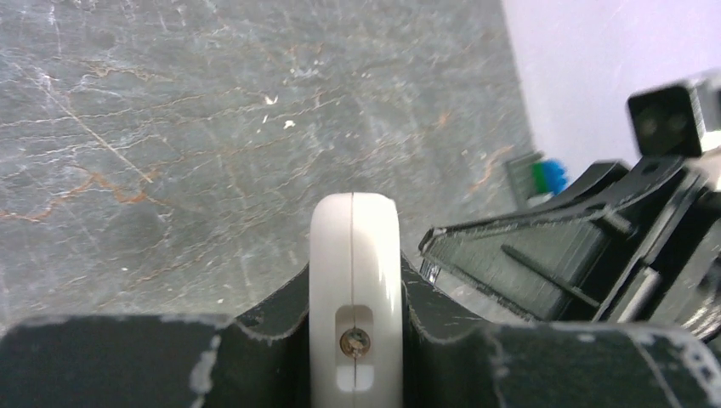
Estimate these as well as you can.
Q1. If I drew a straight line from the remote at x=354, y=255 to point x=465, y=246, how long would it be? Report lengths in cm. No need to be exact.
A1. 12 centimeters

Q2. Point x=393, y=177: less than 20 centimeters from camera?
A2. No

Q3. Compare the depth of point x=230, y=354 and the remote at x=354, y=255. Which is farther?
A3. The remote at x=354, y=255

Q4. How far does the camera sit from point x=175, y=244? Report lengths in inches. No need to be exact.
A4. 10 inches

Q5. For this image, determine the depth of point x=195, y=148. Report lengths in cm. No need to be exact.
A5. 26 centimeters

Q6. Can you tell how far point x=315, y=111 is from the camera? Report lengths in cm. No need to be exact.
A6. 34 centimeters

